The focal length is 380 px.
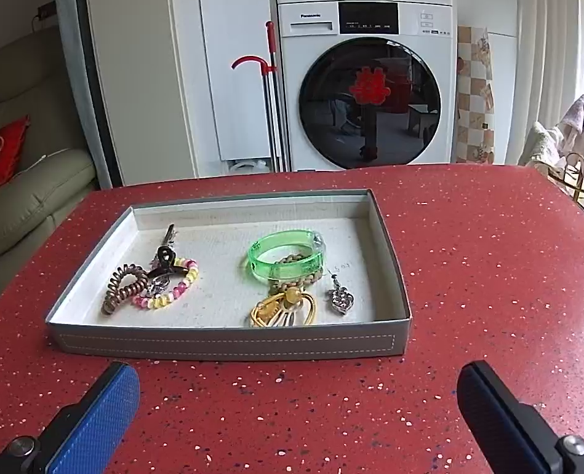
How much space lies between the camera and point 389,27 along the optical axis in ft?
3.584

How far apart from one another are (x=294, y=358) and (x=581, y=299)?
278mm

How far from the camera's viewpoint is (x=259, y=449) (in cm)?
20.6

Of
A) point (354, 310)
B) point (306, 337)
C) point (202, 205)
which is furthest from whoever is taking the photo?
point (202, 205)

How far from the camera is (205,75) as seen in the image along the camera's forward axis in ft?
4.021

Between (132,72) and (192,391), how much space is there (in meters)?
0.992

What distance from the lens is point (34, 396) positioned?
0.240m

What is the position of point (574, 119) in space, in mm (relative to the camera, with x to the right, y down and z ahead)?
(674, -294, 691)

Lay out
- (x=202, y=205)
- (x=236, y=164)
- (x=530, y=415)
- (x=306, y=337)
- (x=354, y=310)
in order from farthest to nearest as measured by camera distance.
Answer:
(x=236, y=164)
(x=202, y=205)
(x=354, y=310)
(x=306, y=337)
(x=530, y=415)

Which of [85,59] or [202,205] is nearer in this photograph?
[202,205]

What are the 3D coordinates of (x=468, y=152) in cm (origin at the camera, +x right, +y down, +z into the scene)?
(68.8, -34.0, 134.5)

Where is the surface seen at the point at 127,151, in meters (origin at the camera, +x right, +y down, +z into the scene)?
(-0.514, -0.272, 1.086)

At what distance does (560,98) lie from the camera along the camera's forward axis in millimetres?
886

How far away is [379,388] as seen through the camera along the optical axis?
0.238 m

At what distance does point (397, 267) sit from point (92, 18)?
3.600 ft

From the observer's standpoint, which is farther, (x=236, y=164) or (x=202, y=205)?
(x=236, y=164)

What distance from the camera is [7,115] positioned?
1226 millimetres

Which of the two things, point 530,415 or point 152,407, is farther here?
point 152,407

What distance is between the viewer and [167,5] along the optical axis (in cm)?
84.7

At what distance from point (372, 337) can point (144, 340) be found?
16.6cm

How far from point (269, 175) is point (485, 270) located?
13.75 inches

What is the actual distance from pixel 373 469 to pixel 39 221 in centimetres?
99.7

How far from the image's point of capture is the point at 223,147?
1397 mm
